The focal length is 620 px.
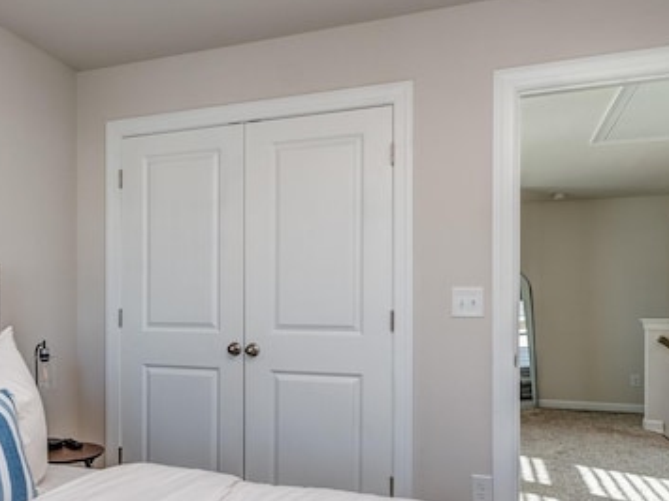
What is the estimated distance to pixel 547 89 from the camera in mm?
2827

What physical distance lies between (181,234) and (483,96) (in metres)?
1.52

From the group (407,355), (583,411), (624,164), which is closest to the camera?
(407,355)

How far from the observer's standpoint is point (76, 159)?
3273mm

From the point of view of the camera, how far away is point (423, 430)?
109 inches

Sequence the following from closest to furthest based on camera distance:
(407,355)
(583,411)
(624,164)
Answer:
1. (407,355)
2. (624,164)
3. (583,411)

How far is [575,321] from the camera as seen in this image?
7.58m

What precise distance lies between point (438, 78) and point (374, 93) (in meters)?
0.28

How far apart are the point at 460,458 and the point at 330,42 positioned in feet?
6.45

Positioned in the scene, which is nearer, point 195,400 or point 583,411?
point 195,400

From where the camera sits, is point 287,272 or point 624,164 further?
point 624,164

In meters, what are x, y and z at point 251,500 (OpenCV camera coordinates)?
(-0.23, 0.68, 1.63)

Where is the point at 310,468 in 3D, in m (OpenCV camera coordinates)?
(-0.12, 1.03, 2.87)

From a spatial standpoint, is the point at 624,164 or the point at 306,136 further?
the point at 624,164

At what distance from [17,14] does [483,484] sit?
285 cm

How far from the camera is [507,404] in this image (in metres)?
2.71

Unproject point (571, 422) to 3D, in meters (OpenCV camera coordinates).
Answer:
(2.29, 1.72, 6.47)

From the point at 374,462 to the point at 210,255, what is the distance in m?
1.27

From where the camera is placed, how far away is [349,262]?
2926mm

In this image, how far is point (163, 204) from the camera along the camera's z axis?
3.18 meters

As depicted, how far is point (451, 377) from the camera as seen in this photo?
278 cm

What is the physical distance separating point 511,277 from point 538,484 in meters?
2.00

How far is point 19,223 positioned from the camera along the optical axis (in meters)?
2.76
